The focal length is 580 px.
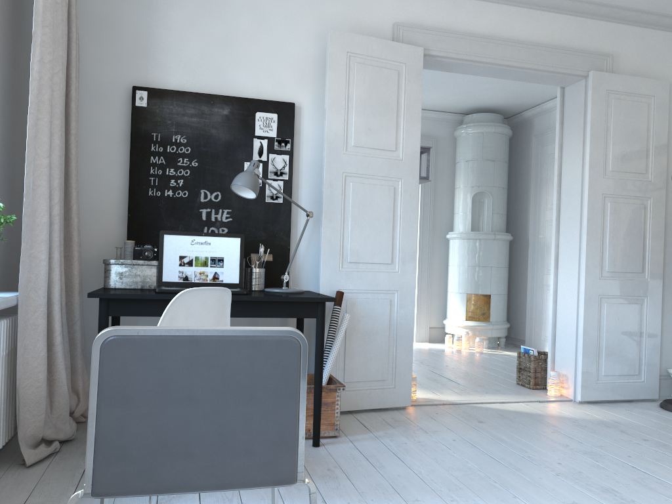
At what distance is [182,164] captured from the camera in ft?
11.2

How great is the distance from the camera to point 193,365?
1.17m

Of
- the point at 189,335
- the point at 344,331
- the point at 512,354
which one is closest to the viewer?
the point at 189,335

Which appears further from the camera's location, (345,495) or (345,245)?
(345,245)

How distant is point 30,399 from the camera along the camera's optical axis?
2.56 m

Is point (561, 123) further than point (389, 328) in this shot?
Yes

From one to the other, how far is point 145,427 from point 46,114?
6.26ft

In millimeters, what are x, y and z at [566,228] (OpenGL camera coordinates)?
(1711, 258, -4327)

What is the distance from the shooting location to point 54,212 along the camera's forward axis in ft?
8.64

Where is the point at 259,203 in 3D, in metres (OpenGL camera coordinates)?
(-0.46, 0.36, -3.53)

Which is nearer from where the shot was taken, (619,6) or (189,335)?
(189,335)

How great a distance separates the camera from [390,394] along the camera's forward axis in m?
3.71

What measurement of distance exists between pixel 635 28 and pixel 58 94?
395cm

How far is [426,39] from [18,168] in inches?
102

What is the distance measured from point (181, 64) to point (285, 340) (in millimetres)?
2747

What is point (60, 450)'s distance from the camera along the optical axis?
2.75m

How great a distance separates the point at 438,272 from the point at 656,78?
3412 millimetres

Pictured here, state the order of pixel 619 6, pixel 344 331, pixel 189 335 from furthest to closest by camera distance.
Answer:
1. pixel 619 6
2. pixel 344 331
3. pixel 189 335

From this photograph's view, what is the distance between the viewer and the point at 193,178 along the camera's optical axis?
343 cm

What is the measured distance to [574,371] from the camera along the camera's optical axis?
4177 mm

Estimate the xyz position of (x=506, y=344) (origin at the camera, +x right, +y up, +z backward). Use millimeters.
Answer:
(2071, -999, -7077)

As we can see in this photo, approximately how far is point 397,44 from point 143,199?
72.7 inches

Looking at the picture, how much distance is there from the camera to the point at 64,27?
9.15 feet
